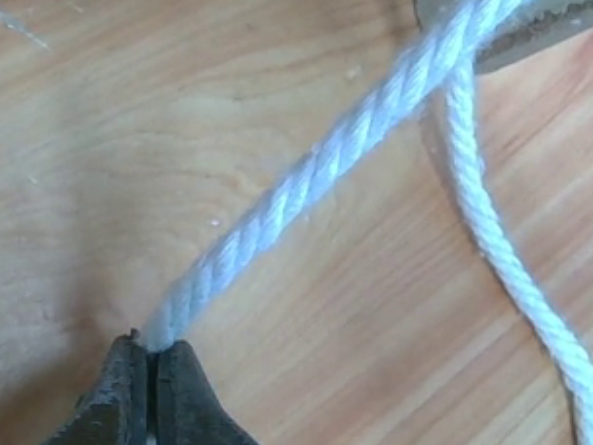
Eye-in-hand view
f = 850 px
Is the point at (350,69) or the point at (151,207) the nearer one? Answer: The point at (151,207).
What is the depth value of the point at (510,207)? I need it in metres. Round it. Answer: 0.21 m.
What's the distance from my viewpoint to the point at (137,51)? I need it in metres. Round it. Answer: 0.17 m.
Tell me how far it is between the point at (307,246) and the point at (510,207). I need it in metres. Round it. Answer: 0.06 m.
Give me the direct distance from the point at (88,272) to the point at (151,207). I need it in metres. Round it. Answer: 0.02 m.
